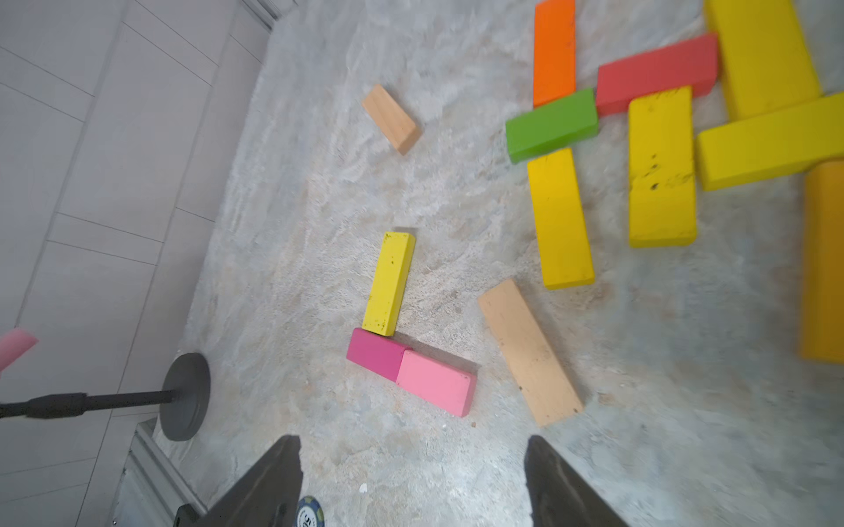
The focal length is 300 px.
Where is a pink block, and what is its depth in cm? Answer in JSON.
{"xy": [435, 381], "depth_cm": 23.0}
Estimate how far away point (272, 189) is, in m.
0.444
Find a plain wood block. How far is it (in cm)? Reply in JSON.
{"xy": [555, 403], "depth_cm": 18.5}
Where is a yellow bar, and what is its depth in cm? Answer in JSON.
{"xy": [555, 194], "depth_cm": 20.8}
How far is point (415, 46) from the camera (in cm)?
33.9
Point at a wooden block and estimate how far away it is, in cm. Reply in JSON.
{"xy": [663, 214], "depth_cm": 17.4}
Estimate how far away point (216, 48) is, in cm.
55.4
